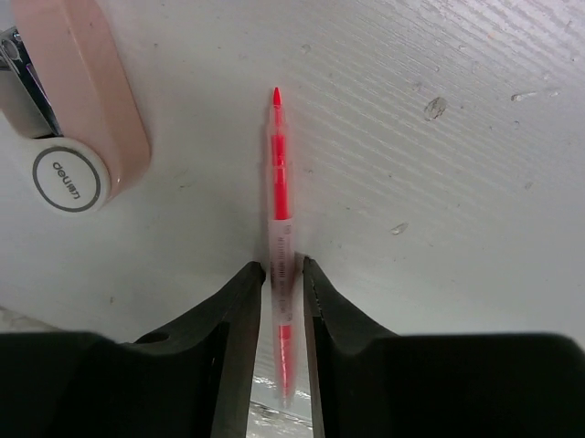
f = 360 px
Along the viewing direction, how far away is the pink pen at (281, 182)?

approximately 133 mm

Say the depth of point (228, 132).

approximately 128 mm

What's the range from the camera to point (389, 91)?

approximately 120 mm

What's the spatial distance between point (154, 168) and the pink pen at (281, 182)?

approximately 48 mm

